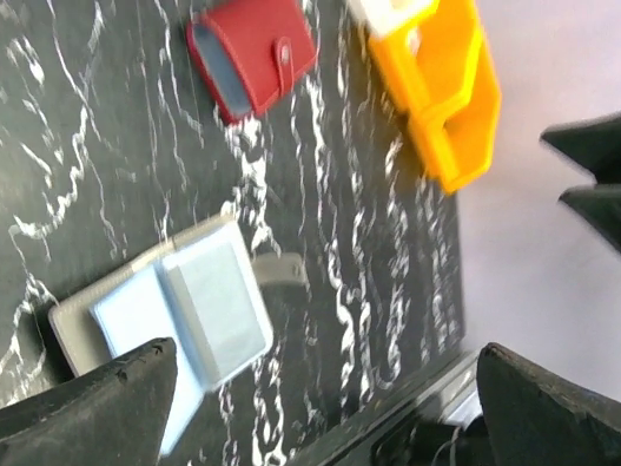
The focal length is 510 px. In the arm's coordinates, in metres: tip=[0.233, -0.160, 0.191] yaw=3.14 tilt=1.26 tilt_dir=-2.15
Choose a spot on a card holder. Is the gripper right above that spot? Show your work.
Card holder: pixel (249, 40)
Where the gripper would land: (3, 333)
Offset right in the image ≈ 0.137 m
Offset up in the image ≈ 0.197 m
Image right, in the arm's axes = (cos(yaw), sin(yaw)) = (cos(3.14), sin(3.14)) = (-1.000, 0.002)
Image up, in the arm's axes = (-sin(yaw), cos(yaw)) = (-0.002, -1.000)
Move = offset right × image right + offset up × image up = 0.137 × (-1.000, 0.002) + 0.197 × (-0.002, -1.000) = (-0.137, -0.197) m
Goal = tip + move = (0.233, -0.160) + (-0.137, -0.197) = (0.096, -0.357) m
Length of the move = √((-0.137)² + (-0.197)²) = 0.240 m
Lined up (within 0.02 m)? 0.240 ≥ 0.02, so no
